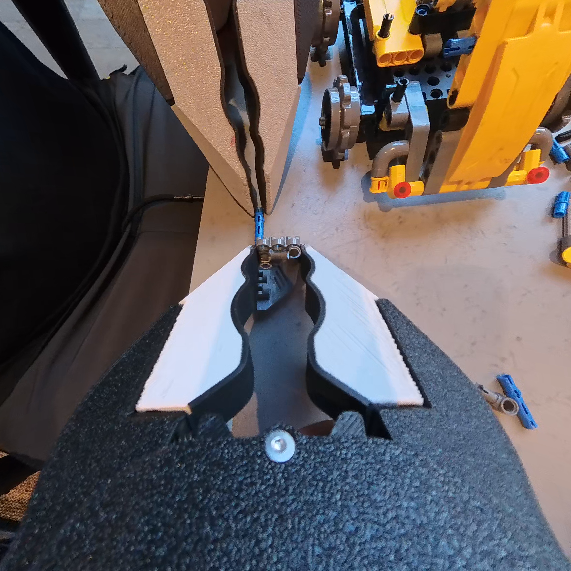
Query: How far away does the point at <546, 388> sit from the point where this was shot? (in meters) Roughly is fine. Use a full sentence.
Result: The z-distance from the camera to the point at <546, 388> is 0.13 meters.
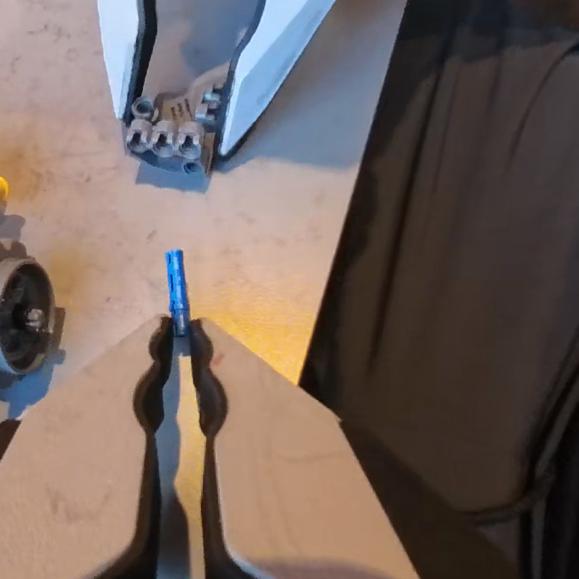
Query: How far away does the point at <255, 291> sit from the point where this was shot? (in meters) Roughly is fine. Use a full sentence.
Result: The z-distance from the camera to the point at <255, 291> is 0.16 meters.
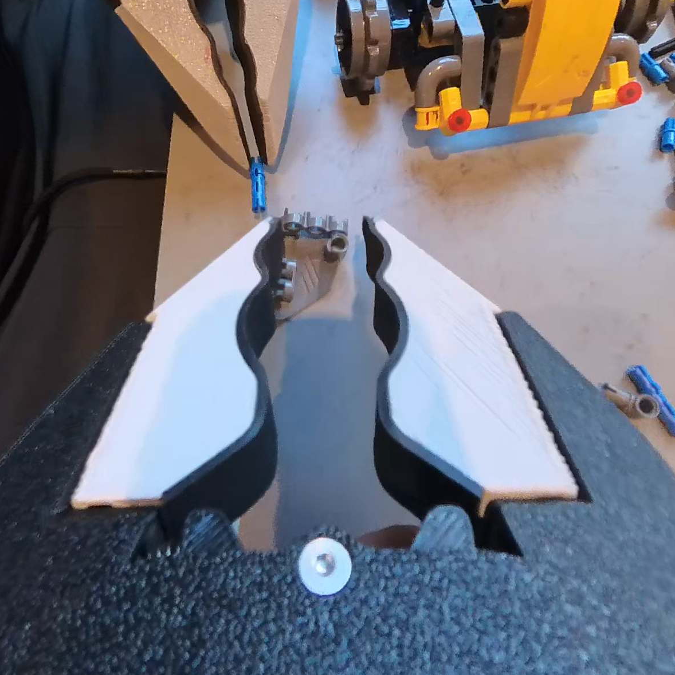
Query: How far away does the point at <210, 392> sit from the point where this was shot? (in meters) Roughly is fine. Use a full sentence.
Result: The z-distance from the camera to the point at <210, 392> is 0.08 meters.
